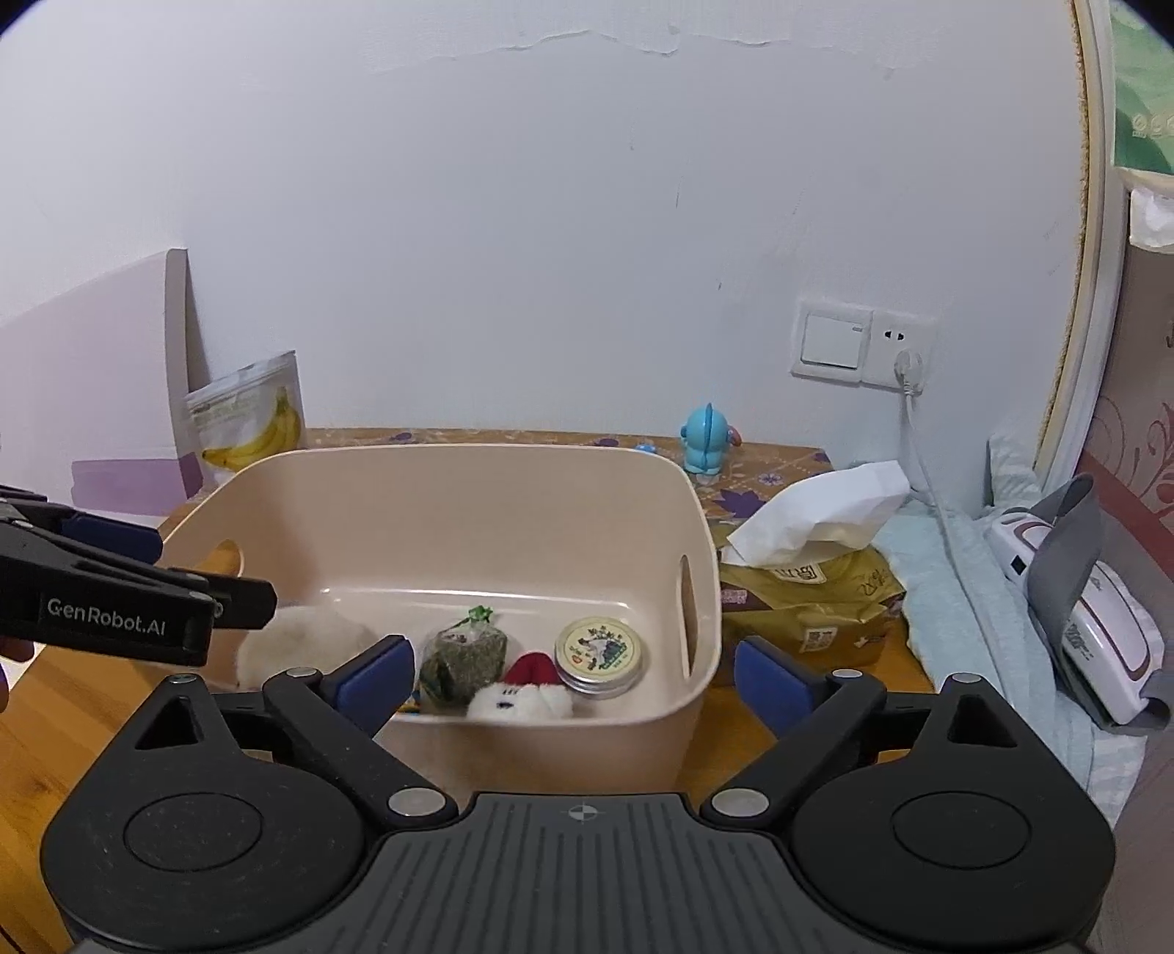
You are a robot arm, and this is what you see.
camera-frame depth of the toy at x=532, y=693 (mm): 265
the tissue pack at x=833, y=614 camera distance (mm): 295
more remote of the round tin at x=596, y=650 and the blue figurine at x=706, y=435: blue figurine
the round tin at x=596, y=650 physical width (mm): 53
